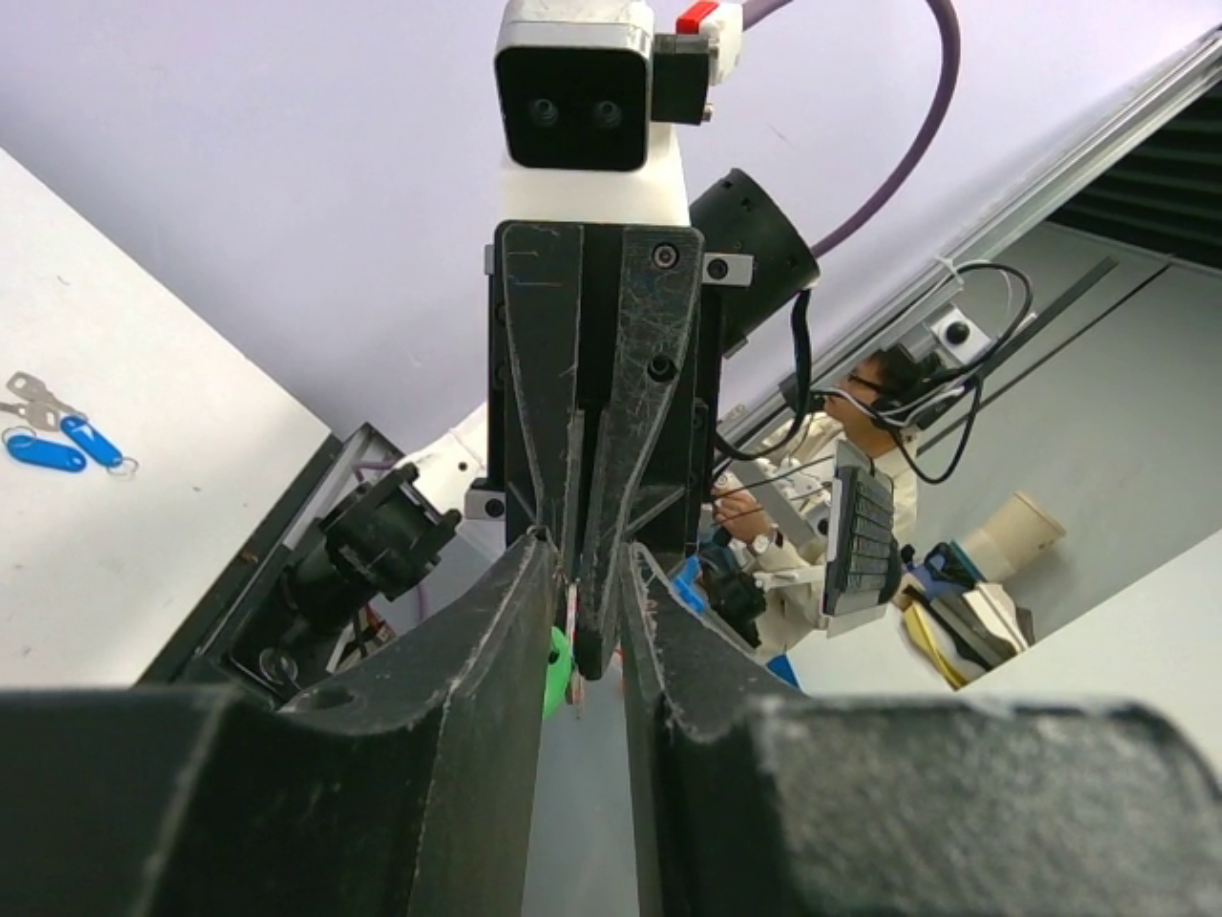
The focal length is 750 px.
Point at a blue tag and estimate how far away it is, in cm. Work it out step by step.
Position in the image: (79, 428)
Opposite edges: (65, 417), (117, 465)
Span in pixels = sqrt((117 - 65)^2 + (465 - 417)^2) = 71 px
Real span ≈ 4.8 cm
Depth = focal length * real span / span in pixels = 750 * 4.8 / 71 = 50.7 cm
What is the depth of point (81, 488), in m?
0.509
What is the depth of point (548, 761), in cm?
73.7
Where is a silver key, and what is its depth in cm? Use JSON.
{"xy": [41, 415], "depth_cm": 52.0}
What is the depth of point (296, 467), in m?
0.718
